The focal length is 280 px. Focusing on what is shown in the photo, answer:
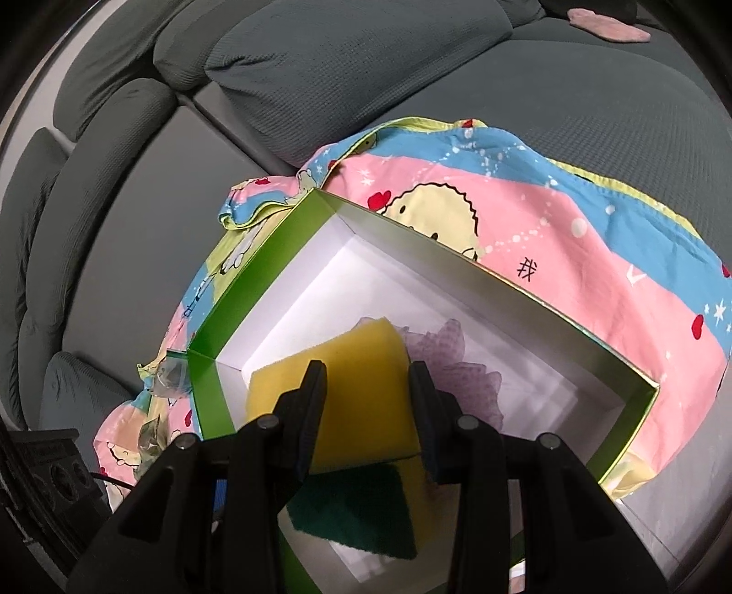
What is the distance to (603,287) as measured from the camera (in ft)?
0.420

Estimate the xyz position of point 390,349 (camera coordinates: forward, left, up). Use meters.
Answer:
(0.120, -0.010, -0.022)

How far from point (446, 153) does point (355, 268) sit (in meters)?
0.156

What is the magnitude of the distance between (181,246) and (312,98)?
42.4cm

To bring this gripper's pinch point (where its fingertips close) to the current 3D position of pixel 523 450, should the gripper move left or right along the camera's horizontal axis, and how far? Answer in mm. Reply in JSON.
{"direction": "right", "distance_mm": 45}

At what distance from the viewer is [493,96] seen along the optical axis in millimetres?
293

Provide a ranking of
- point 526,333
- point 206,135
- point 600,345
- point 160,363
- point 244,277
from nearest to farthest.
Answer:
point 600,345, point 526,333, point 244,277, point 160,363, point 206,135

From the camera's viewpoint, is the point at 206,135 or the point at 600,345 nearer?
the point at 600,345

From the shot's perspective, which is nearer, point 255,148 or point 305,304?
point 305,304

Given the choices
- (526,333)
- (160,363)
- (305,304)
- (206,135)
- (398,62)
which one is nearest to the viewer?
(526,333)

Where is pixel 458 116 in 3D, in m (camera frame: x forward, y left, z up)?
(0.309, -0.122, 0.246)

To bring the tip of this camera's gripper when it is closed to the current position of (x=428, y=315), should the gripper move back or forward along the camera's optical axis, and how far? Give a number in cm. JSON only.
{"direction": "forward", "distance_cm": 7.0}

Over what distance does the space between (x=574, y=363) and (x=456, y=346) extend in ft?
0.222

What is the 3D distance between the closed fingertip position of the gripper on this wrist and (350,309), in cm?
11.6

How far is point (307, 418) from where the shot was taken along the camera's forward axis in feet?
0.267

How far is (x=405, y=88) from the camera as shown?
39.7 centimetres

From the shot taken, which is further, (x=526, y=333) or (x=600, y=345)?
(x=526, y=333)

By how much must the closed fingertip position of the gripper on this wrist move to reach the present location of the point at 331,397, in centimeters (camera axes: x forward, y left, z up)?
(-1.4, 1.7, -0.6)

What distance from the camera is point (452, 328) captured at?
0.514 feet

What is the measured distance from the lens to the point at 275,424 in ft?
0.244

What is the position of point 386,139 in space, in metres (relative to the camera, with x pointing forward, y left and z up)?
(0.338, -0.025, 0.216)

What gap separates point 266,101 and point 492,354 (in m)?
0.469

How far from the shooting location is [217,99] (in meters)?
0.431

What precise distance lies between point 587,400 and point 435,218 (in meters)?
0.191

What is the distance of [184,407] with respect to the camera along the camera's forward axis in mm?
355

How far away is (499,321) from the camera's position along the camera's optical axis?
0.504ft

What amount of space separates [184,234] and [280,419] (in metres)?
0.614
